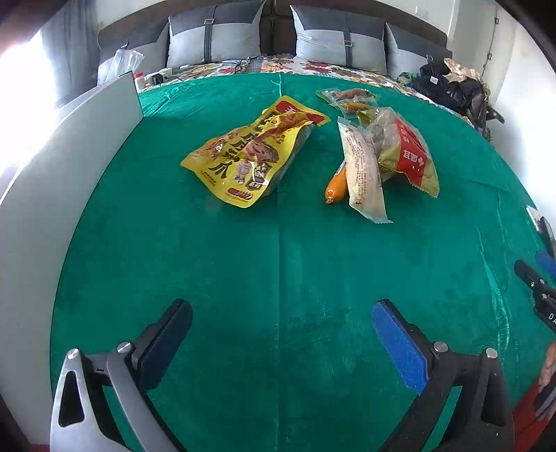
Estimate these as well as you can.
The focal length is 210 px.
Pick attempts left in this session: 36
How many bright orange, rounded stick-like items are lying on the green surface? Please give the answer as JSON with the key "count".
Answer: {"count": 1}
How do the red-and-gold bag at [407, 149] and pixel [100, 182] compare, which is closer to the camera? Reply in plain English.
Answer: Closer: the red-and-gold bag at [407, 149]
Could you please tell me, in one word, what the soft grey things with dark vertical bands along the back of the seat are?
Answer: Cushions
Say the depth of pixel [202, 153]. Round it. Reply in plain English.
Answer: It's roughly 0.19 m from the lens.
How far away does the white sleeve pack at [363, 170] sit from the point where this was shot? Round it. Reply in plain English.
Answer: 0.16 m from the camera.
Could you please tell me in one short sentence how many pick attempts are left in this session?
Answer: There are 36 pick attempts left in this session.
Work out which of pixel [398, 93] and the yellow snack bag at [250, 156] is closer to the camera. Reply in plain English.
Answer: The yellow snack bag at [250, 156], I think.
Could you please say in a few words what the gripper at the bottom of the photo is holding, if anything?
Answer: Nothing, it is empty.
